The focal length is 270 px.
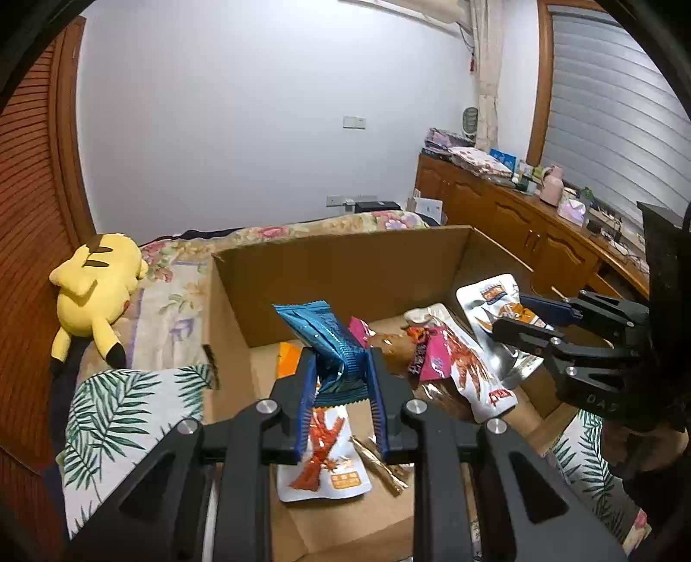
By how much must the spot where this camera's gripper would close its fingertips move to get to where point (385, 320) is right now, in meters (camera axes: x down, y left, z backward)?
(0.007, -0.053, -0.196)

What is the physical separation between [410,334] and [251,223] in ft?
5.393

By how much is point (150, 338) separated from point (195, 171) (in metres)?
1.224

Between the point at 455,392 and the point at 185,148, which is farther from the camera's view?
the point at 185,148

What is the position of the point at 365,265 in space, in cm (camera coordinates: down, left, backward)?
(-2.2, -2.2, -26.5)

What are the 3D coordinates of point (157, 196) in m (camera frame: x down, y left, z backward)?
(-0.569, 1.164, -1.297)

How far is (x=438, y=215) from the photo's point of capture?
1.737m

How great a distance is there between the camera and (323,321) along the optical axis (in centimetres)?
12.7

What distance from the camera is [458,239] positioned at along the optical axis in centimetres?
29.6

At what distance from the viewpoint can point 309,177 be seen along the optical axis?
165.4 centimetres

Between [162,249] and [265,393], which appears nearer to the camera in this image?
[265,393]

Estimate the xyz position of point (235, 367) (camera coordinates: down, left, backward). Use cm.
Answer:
(5.8, 7.8, -17.5)

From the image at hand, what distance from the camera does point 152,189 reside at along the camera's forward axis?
1.253 m

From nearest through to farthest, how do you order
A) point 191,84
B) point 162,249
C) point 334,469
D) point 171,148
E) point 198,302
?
point 334,469
point 198,302
point 162,249
point 191,84
point 171,148

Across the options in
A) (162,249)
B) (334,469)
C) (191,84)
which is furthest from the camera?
(191,84)

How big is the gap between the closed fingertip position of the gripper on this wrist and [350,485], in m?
0.113

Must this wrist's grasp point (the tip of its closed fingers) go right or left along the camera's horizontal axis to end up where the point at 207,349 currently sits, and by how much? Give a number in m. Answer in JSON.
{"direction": "left", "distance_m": 0.073}

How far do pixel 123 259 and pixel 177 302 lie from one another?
23.4cm

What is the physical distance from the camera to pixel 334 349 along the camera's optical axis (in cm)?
11.5

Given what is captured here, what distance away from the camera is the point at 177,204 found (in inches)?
54.79

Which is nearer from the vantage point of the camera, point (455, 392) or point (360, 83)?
point (455, 392)

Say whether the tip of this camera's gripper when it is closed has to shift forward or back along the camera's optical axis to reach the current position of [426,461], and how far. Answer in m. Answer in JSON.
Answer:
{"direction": "back", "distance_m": 0.077}

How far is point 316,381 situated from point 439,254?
0.787 ft

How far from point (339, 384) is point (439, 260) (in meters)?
0.237

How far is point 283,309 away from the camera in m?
0.127

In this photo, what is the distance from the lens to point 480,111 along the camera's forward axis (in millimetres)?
1340

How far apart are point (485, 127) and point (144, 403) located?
2041 mm
